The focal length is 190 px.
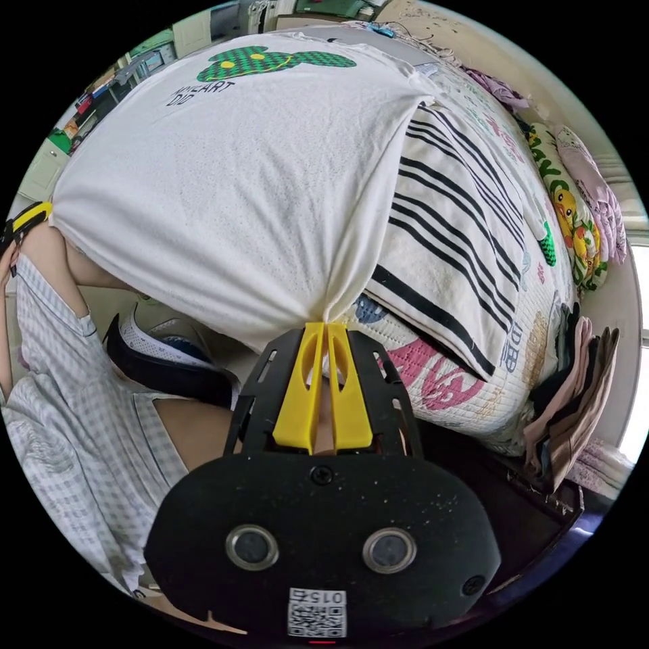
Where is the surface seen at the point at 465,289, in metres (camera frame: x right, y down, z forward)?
(0.175, -0.048, 0.189)

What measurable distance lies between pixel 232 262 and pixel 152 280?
103mm

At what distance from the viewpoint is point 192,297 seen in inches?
6.83

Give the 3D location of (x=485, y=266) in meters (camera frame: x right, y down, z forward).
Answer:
(0.231, -0.088, 0.199)

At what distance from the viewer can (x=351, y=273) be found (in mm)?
170

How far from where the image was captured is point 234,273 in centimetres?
16.6

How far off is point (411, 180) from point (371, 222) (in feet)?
0.347

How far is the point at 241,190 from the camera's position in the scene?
0.141 metres

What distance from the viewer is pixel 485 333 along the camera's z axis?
21.5cm

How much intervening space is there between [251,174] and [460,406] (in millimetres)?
436

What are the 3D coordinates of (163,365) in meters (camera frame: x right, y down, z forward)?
(-0.380, 0.086, 0.362)

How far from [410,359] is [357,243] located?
0.153 metres

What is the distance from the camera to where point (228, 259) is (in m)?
0.160

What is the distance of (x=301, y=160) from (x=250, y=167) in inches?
2.02

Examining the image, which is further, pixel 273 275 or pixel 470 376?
pixel 470 376

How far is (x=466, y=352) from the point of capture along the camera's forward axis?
200mm

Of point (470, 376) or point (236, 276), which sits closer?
point (236, 276)

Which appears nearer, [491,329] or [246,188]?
[246,188]

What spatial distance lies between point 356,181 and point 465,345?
8.93 inches

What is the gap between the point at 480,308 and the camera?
0.209 m

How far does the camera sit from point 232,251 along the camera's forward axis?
0.521 feet
